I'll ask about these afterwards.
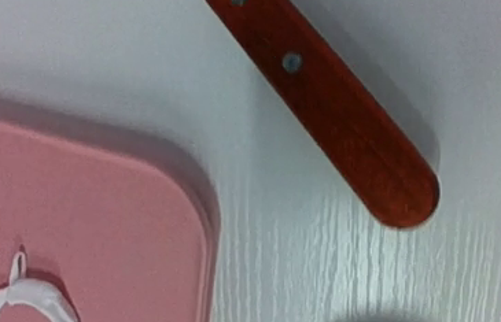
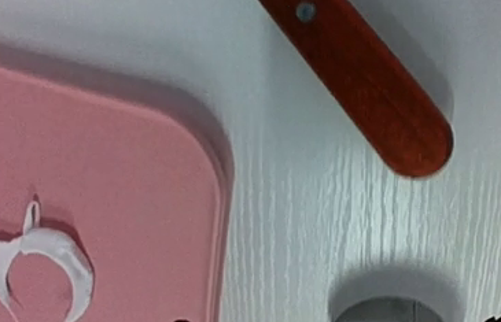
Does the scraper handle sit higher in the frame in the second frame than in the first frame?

Yes.

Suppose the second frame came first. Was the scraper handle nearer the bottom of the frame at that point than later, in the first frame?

No.

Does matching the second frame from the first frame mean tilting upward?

No.

